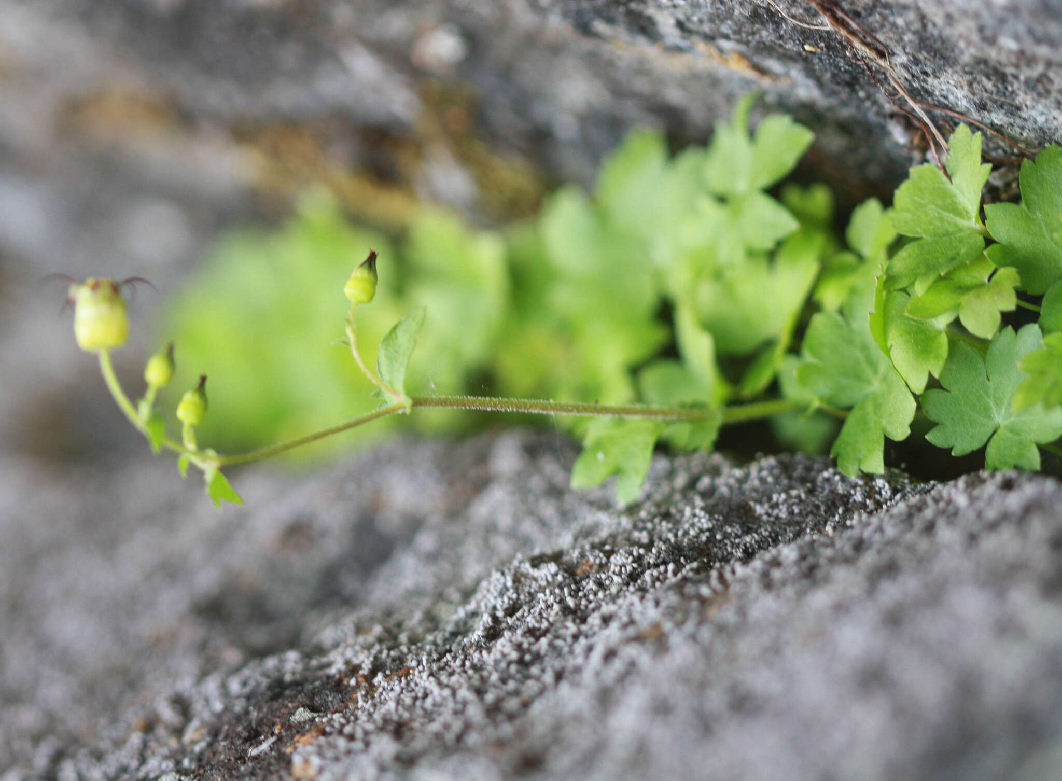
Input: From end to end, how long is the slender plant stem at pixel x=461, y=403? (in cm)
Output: Roughly 8.7 centimeters at its longest.
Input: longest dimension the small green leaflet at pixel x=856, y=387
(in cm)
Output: Somewhere around 2.1 centimeters.
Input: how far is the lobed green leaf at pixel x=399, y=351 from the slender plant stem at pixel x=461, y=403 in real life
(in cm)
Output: About 1.0 centimeters apart.
